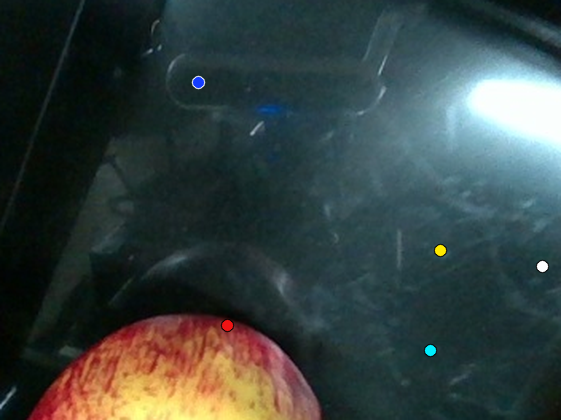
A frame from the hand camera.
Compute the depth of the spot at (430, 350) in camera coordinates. 17.6 centimeters
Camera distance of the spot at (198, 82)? 16.2 centimeters
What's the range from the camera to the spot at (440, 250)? 17.0 centimeters
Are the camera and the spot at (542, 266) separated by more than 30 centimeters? nope
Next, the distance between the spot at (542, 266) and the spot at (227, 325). 8.5 centimeters
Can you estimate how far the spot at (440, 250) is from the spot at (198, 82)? 7.8 centimeters
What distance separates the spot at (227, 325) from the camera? 14.9 centimeters
